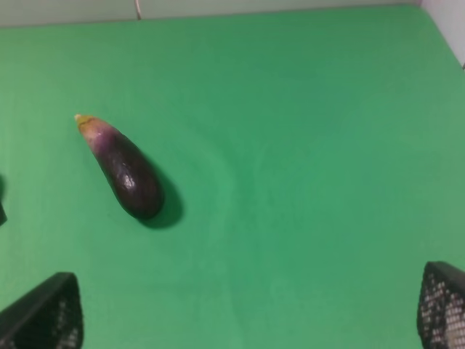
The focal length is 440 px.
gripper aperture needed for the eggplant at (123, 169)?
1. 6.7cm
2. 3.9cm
2
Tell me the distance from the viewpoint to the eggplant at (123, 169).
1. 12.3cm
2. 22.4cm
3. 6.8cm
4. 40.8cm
4
